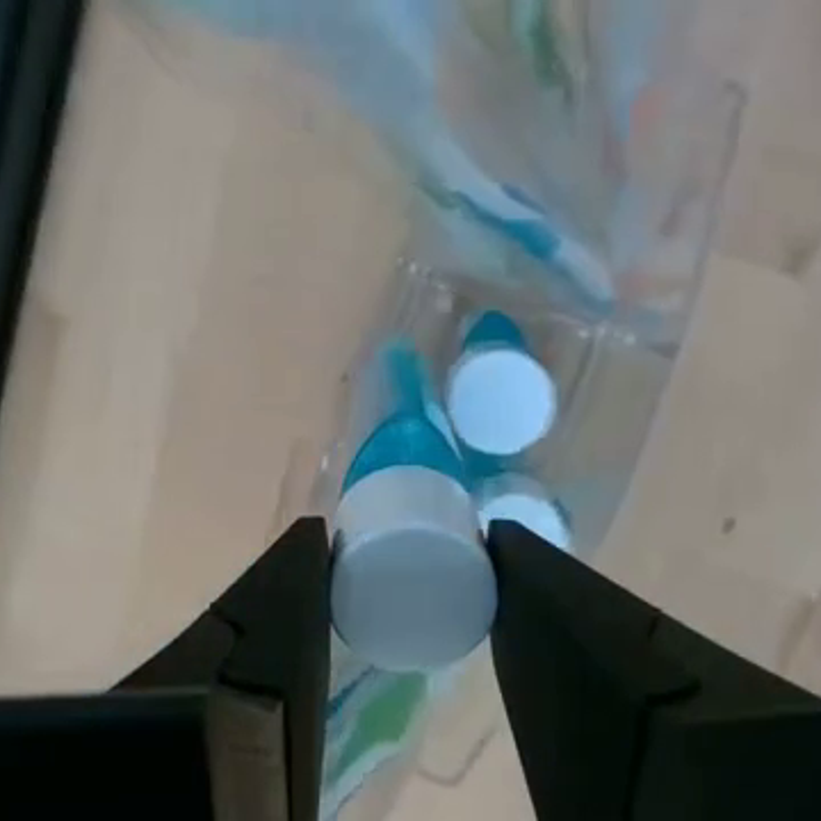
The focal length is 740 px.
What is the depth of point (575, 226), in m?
0.236
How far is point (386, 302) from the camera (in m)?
0.250
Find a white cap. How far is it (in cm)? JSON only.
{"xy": [411, 559], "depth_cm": 9.1}
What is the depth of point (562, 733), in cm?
7.7
